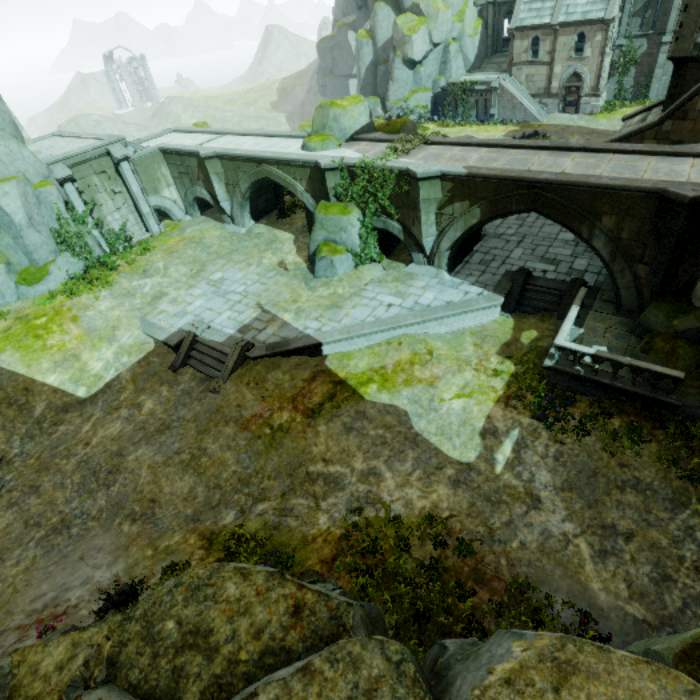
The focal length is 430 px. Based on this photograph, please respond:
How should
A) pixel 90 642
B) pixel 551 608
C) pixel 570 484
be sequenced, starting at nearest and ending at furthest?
1. pixel 90 642
2. pixel 551 608
3. pixel 570 484

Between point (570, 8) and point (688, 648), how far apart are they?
4735cm

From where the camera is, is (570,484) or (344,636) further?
(570,484)

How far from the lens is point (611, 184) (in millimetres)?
13619

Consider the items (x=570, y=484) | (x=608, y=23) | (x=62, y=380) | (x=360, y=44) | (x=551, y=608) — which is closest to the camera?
(x=551, y=608)

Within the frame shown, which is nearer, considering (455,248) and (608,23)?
(455,248)

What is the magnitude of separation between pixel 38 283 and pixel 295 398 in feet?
51.8

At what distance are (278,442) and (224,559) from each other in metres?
4.49

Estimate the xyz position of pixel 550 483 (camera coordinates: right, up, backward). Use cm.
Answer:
(612, -403, -1298)

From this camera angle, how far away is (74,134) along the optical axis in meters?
28.2

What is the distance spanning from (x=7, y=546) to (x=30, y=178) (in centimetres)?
1754

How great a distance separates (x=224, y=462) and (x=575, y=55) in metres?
46.9

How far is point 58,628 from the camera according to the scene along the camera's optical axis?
11300mm

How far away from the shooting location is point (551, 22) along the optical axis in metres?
36.0

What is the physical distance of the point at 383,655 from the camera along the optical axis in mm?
4043

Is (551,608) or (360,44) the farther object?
(360,44)

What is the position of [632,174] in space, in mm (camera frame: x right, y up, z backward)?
(9986, 6230, -14397)

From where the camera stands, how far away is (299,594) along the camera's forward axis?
5.28 m

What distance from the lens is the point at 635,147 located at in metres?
15.6

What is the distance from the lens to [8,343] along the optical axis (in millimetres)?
19835

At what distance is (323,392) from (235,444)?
373 centimetres

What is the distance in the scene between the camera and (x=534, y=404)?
14.8 meters

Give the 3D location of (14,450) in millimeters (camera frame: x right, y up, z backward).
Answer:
(-12837, -3775, -17058)
